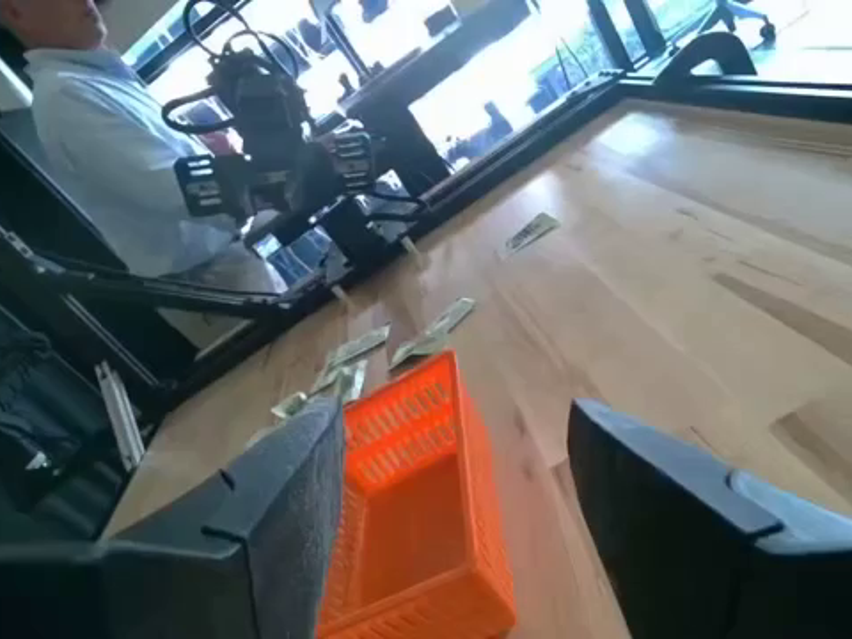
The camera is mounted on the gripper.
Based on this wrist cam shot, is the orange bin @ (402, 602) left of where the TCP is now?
Yes
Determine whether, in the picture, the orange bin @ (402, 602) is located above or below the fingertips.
Below
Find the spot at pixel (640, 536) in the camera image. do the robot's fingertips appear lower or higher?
Higher
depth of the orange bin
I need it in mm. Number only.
214
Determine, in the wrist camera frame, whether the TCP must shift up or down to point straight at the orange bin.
down
